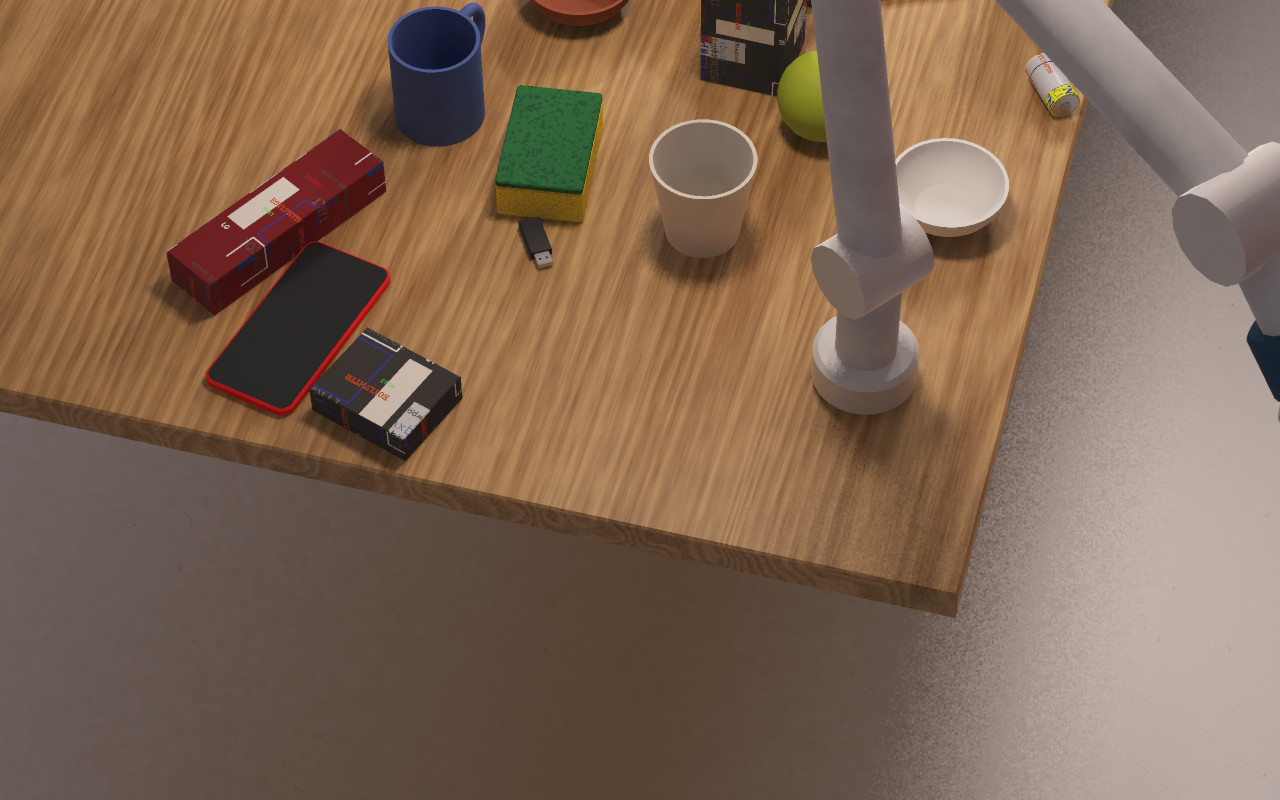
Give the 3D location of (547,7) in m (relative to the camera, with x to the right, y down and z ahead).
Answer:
(-0.076, -0.322, 2.645)

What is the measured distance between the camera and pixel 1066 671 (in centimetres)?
301.5

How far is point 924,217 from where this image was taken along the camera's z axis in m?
2.538

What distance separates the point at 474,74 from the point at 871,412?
430 mm

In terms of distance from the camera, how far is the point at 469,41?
2.583 m

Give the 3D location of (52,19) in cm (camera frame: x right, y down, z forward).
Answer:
(-49.1, -31.8, 268.9)

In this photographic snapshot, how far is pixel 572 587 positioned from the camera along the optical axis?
10.103 ft

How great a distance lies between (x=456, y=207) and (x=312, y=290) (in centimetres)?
14.2

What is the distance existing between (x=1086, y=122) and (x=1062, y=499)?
50.8cm

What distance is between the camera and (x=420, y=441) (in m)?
2.403

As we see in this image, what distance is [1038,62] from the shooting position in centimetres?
261.4

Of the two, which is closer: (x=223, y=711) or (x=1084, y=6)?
(x=1084, y=6)

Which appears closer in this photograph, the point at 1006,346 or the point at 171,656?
the point at 1006,346

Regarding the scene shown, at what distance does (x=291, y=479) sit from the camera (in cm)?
316.3

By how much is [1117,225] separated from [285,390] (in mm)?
1218

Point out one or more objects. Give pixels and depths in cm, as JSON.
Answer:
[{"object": "sponge", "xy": [549, 153], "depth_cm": 253.6}, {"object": "battery", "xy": [1052, 86], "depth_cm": 259.8}]

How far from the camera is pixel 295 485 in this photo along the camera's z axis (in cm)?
315.8

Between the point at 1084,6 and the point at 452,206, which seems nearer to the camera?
the point at 1084,6
